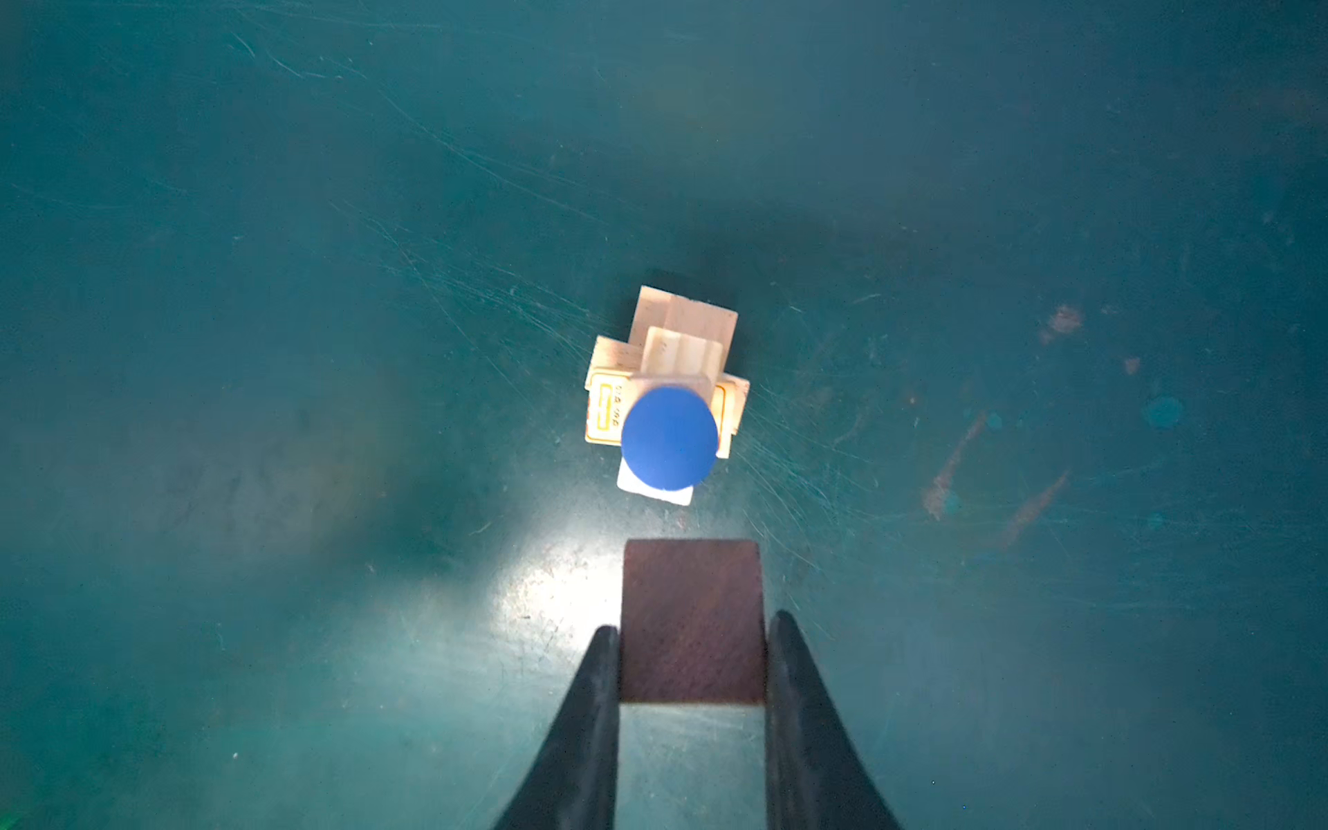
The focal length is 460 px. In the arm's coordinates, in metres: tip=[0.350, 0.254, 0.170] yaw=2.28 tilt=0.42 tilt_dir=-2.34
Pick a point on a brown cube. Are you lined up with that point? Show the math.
Brown cube: at (694, 612)
Going straight down, the gripper lands at: (661, 647)
Error right in the picture ~ 0.007 m
Error up in the picture ~ 0.008 m
Picture right, in the arm's axes = (cos(yaw), sin(yaw)) = (cos(2.28), sin(2.28)) = (-0.651, 0.759)
Picture up, in the arm's axes = (-sin(yaw), cos(yaw)) = (-0.759, -0.651)
Move = error right * picture right + error up * picture up = 0.007 * (-0.651, 0.759) + 0.008 * (-0.759, -0.651) = (-0.011, 0.000) m
Target = tip + move = (0.350, 0.254) + (-0.011, 0.000) = (0.339, 0.254) m
Length of the move = sqrt((-0.011)**2 + 0.000**2) = 0.011 m
Lined up (within 0.02 m)? 0.011 < 0.02, so yes
